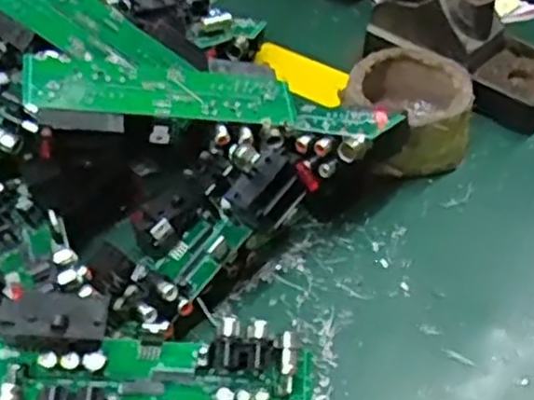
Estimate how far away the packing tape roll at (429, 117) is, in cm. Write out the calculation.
Opposite edges: (340, 98), (474, 98)
True span ≈ 9.1 cm
Span in pixels = 474 - 340 = 134 px
Focal length ≈ 710 px
Depth = focal length * true span / span in pixels = 710 * 9.1 / 134 = 48.2 cm
